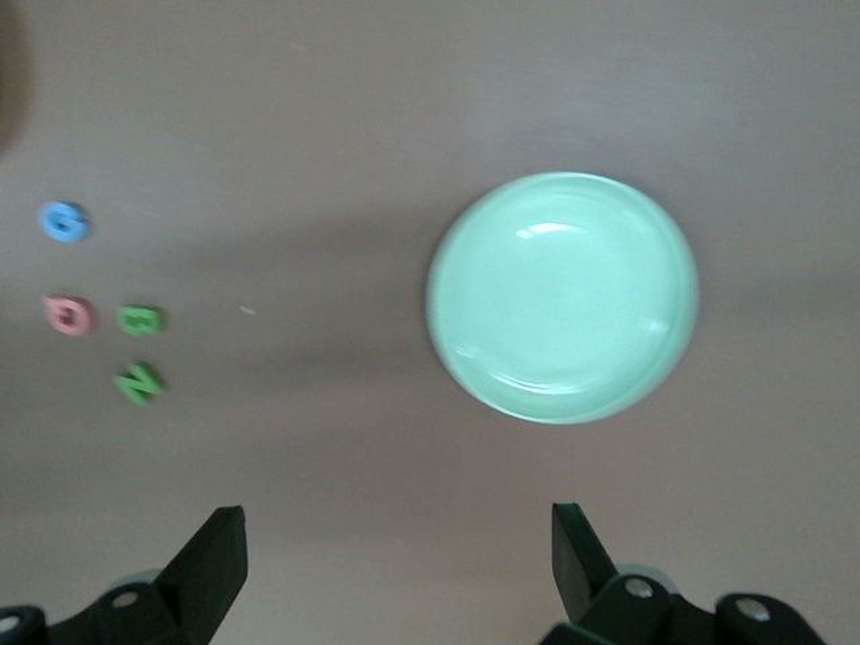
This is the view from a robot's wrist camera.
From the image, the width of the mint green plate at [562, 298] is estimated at twenty centimetres.
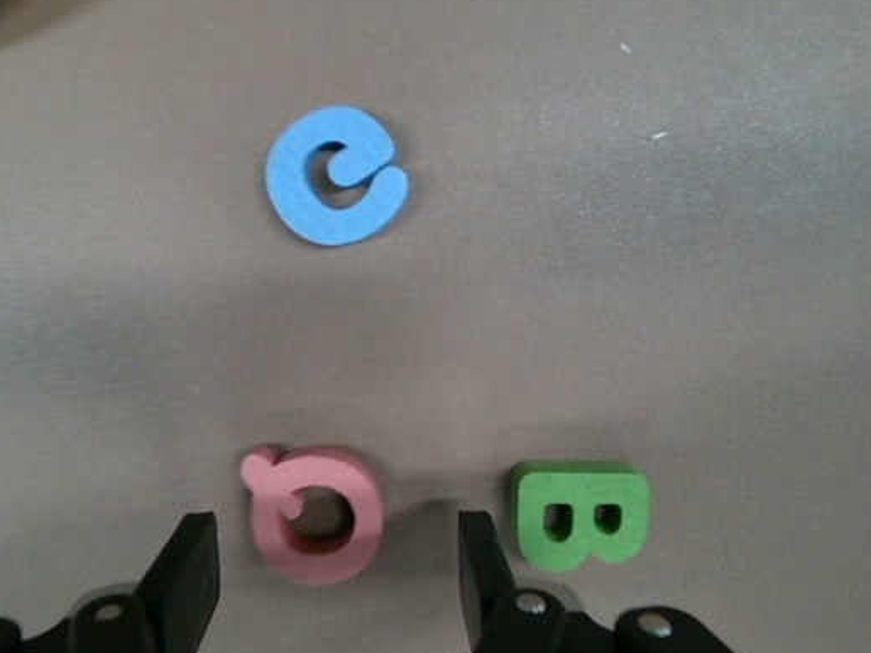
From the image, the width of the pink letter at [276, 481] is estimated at three centimetres.
